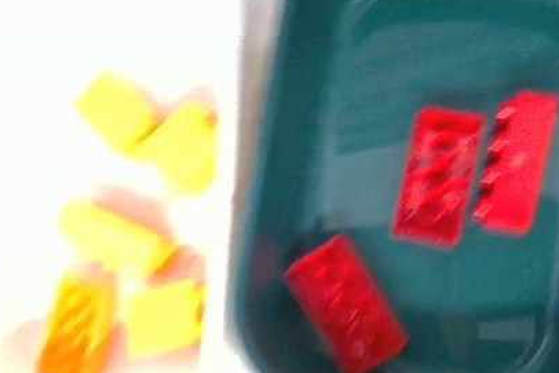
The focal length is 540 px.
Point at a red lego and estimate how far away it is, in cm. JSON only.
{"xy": [331, 282], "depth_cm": 27.6}
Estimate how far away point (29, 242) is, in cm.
33.2
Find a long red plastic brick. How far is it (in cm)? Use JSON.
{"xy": [444, 141], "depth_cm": 26.8}
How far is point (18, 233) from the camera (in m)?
0.33
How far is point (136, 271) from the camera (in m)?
0.29
